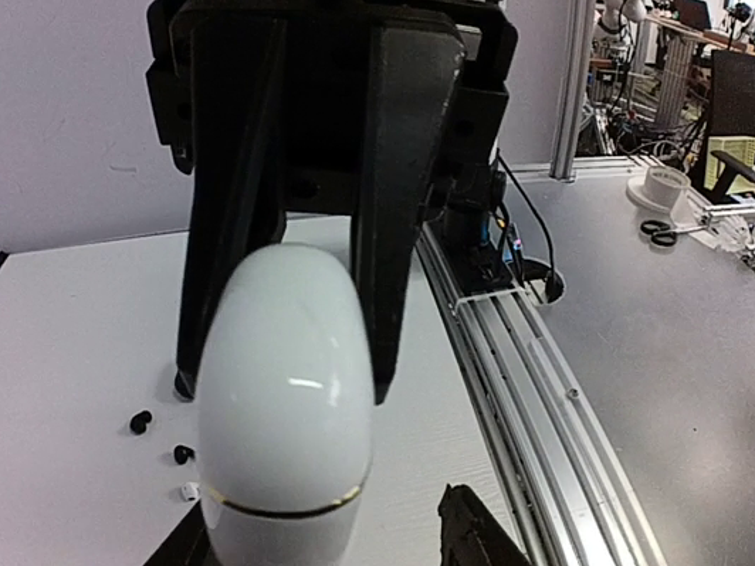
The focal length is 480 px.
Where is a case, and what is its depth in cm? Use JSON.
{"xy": [288, 416], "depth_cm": 4.9}
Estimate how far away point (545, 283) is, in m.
0.587
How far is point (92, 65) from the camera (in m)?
0.616
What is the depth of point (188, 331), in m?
0.077
